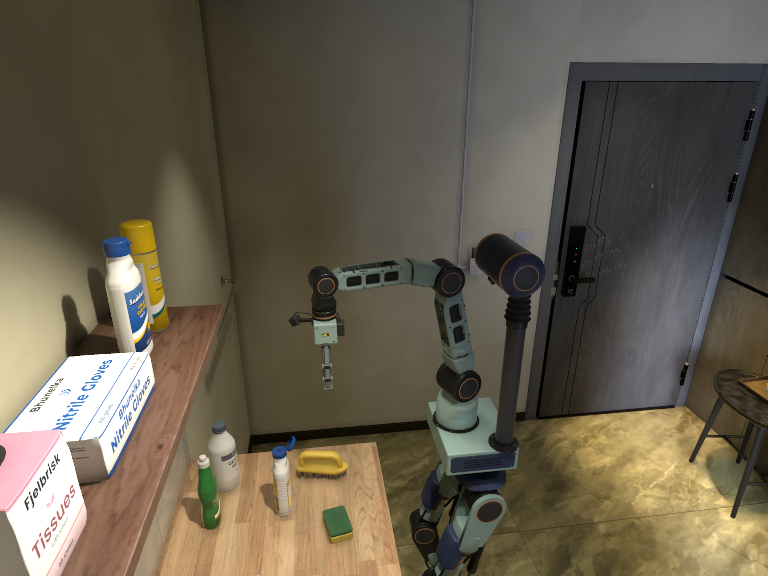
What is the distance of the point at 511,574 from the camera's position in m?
2.316

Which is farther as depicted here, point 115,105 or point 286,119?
point 286,119

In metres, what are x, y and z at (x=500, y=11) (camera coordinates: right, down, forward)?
(0.551, -1.307, 2.424)

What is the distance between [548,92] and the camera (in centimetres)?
259.7

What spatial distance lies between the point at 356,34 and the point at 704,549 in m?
2.932

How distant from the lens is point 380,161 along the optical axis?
260.9cm

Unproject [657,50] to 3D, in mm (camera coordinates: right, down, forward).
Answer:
(1384, -1202, 2594)

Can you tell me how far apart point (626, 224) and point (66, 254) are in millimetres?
2814

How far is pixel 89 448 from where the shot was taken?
615 millimetres

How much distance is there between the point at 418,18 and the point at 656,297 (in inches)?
84.19

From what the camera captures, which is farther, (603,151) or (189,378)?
(603,151)

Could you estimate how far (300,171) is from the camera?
2572 mm

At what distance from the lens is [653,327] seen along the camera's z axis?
322.4cm

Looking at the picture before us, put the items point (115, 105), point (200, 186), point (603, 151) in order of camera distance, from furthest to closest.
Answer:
point (603, 151) > point (200, 186) > point (115, 105)

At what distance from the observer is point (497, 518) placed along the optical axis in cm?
162.0

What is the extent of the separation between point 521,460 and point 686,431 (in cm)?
114.9

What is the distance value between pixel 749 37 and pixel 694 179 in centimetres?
73.3

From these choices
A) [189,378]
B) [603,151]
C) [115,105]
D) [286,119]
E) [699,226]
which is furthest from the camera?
[699,226]

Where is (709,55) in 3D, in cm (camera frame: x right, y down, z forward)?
(167.6, -119.7, 264.1)

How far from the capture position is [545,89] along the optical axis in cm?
258.9

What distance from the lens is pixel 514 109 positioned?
2605 mm

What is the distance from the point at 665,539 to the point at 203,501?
2.259m

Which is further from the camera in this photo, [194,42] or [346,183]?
[346,183]
